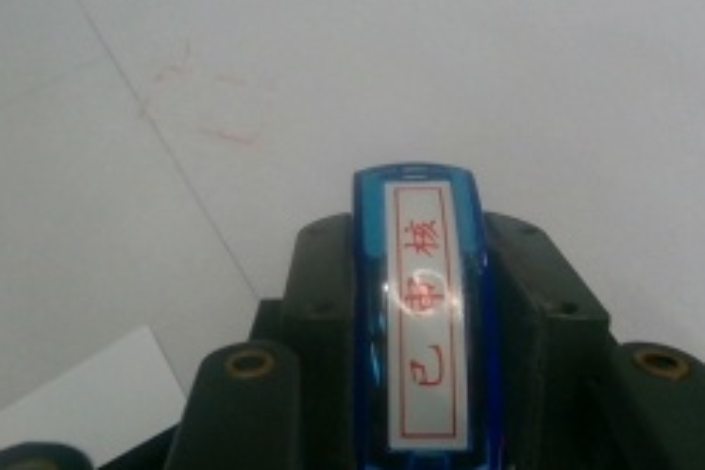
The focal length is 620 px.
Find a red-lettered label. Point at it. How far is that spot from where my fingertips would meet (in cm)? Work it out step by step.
Where the fingertips would meet: at (410, 267), depth ~ 11.2 cm
Red-lettered label: at (426, 321), depth ~ 8.2 cm
Ahead = object depth - fingertip depth = 8.2 - 11.2 = -3.0 cm
Right of the fingertips ~ 0.0 cm
Down from the fingertips ~ 0.5 cm
Distance = sqrt(ahead**2 + right**2 + down**2) = sqrt((-3.0)**2 + 0.0**2 + 0.5**2) = 3.0 cm
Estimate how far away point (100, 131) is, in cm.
20.6
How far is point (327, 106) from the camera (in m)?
0.206
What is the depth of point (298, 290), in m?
0.081
